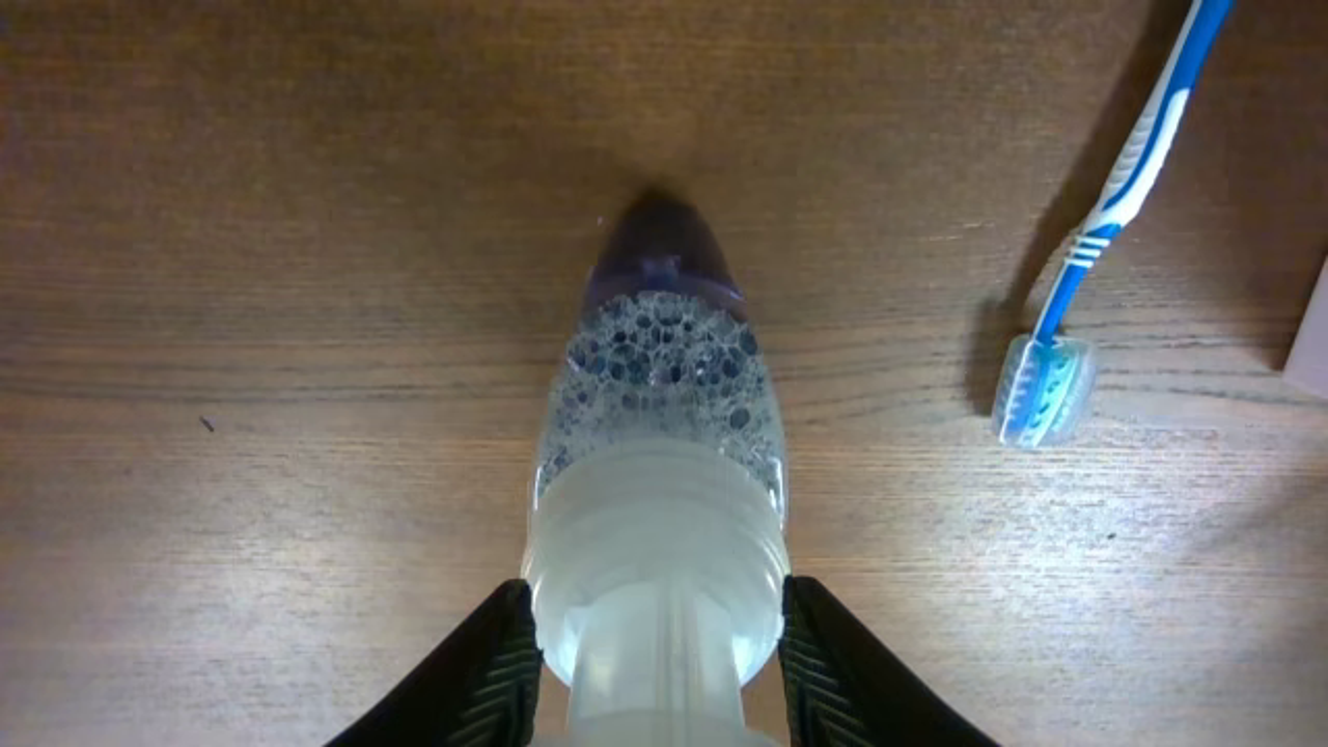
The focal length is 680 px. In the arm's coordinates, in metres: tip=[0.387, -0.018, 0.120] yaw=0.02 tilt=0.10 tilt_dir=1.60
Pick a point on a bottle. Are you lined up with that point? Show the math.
Bottle: at (656, 557)
Where the gripper would land: (660, 614)
Offset right in the picture: about -0.001 m
Offset up in the picture: about 0.009 m
Picture right, in the arm's axes = (cos(yaw), sin(yaw)) = (cos(0.02), sin(0.02)) = (1.000, 0.020)
Picture up, in the arm's axes = (-sin(yaw), cos(yaw)) = (-0.020, 1.000)
Move = offset right * picture right + offset up * picture up = -0.001 * (1.000, 0.020) + 0.009 * (-0.020, 1.000) = (-0.001, 0.009) m
Target = tip + move = (0.387, -0.018) + (-0.001, 0.009) = (0.386, -0.009) m
Distance to move = sqrt((-0.001)^2 + 0.009^2) = 0.009 m
Lined up (within 0.02 m)? 0.009 < 0.02, so yes
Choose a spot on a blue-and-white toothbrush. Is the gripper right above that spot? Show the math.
Blue-and-white toothbrush: at (1048, 374)
Where the gripper would land: (660, 614)
Offset right in the picture: about 0.118 m
Offset up in the picture: about -0.006 m, ignoring height (the point only appears above the landing spot because of the viewpoint)
Picture right, in the arm's axes = (cos(yaw), sin(yaw)) = (cos(0.02), sin(0.02)) = (1.000, 0.020)
Picture up, in the arm's axes = (-sin(yaw), cos(yaw)) = (-0.020, 1.000)
Move = offset right * picture right + offset up * picture up = 0.118 * (1.000, 0.020) + (-0.006) * (-0.020, 1.000) = (0.118, -0.004) m
Target = tip + move = (0.387, -0.018) + (0.118, -0.004) = (0.505, -0.022) m
Distance to move = sqrt(0.118^2 + (-0.004)^2) = 0.118 m
Lined up (within 0.02 m)? 0.118 >= 0.02, so no
